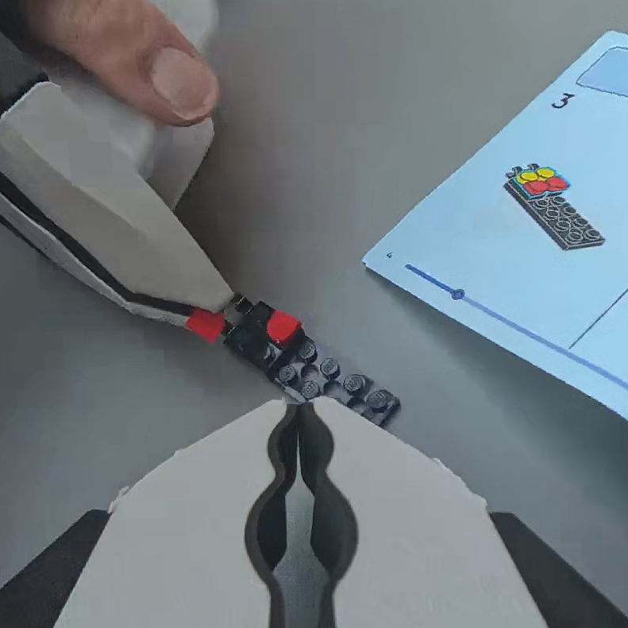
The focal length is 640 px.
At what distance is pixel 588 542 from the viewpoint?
140 millimetres

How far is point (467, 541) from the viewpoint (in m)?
0.085

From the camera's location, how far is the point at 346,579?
78 mm

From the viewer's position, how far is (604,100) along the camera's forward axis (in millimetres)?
195

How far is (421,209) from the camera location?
0.193 meters

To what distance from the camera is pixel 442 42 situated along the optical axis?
0.737ft

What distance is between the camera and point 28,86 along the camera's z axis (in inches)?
5.17

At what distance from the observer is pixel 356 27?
23.5cm

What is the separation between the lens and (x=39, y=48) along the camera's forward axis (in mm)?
141

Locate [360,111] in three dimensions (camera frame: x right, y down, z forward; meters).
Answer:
(0.014, -0.058, 0.217)
